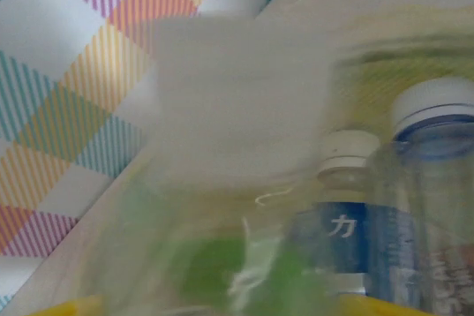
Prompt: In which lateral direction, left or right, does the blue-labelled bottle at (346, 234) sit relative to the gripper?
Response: right

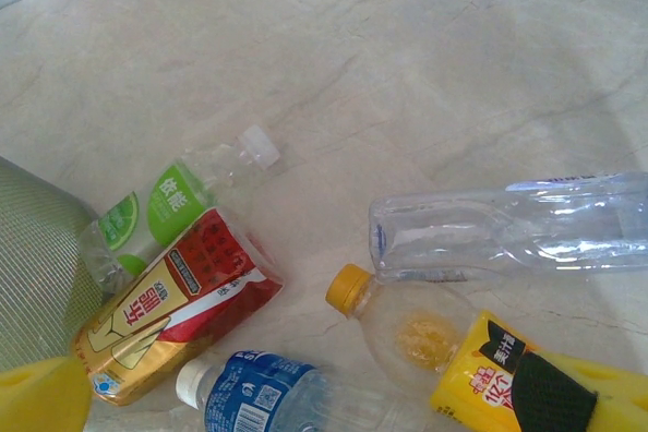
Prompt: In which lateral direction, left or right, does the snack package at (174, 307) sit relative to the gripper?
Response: left

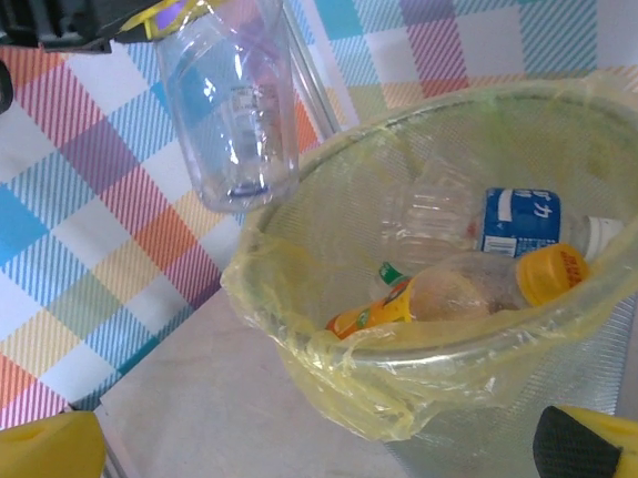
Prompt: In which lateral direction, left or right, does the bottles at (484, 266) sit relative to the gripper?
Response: right

